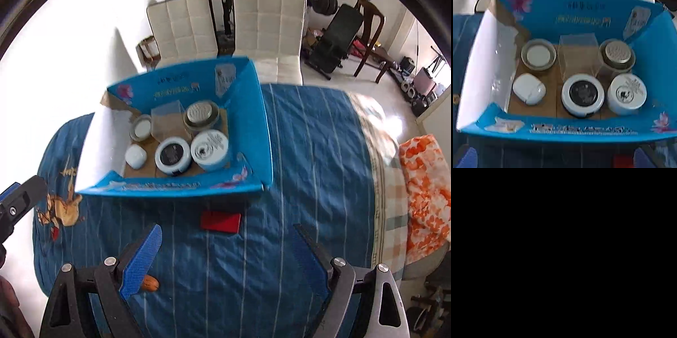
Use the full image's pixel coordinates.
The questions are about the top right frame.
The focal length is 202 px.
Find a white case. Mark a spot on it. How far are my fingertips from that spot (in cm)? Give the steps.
Where the fingertips would meet: at (554, 140), depth ≈ 13.1 cm
White case: at (529, 89), depth ≈ 33.4 cm
Forward = object depth - fingertip depth = 33.4 - 13.1 = 20.3 cm
Right of the fingertips ≈ -4.2 cm
Down from the fingertips ≈ -3.2 cm
Total distance = √(forward² + right² + down²) = √(20.3² + (-4.2)² + (-3.2)²) = 21.0 cm
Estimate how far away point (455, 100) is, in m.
0.338
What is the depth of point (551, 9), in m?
0.347
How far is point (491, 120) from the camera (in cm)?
28.9
